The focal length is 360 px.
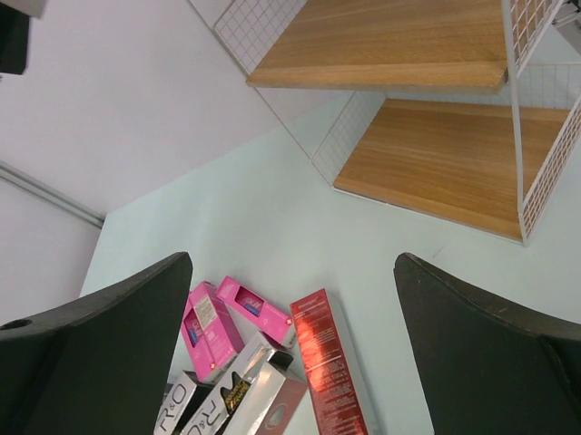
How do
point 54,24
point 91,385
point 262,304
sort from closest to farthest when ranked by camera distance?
point 91,385
point 262,304
point 54,24

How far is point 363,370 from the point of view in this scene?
432mm

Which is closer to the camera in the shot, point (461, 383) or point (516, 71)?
point (461, 383)

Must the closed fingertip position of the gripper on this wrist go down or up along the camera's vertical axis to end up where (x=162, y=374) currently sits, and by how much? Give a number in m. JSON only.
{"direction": "down", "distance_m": 0.035}

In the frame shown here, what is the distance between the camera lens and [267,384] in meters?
0.427

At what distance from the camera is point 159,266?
0.404ft

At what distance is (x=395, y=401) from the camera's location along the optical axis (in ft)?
1.301

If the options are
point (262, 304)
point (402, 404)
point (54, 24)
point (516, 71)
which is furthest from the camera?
point (54, 24)

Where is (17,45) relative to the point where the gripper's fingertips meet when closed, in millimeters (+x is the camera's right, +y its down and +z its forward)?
(-196, -141, 102)

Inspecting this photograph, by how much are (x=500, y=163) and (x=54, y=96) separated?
805mm

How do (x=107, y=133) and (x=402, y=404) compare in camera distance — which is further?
(x=107, y=133)

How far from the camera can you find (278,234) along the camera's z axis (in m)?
0.621

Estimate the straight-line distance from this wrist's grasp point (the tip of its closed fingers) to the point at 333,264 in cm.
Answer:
38.8

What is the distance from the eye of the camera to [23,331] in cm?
6.9

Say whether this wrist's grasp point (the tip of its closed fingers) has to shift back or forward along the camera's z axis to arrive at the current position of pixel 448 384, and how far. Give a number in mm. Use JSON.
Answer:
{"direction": "back", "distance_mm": 51}

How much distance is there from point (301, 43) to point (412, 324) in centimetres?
36.1

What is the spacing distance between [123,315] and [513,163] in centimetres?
48.4

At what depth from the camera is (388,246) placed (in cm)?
49.5

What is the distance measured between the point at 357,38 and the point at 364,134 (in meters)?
0.280

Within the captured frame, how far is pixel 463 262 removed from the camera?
1.411 ft

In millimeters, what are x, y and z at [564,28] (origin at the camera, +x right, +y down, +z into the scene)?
(392, -279, 511)

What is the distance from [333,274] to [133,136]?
565 mm

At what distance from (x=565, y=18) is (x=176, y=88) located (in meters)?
0.657

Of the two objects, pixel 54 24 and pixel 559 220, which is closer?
pixel 559 220

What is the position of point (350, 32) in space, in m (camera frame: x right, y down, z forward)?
(0.056, -0.188, 0.352)

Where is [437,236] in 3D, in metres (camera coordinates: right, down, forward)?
(0.187, 0.021, 0.464)

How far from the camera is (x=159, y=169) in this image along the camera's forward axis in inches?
34.66
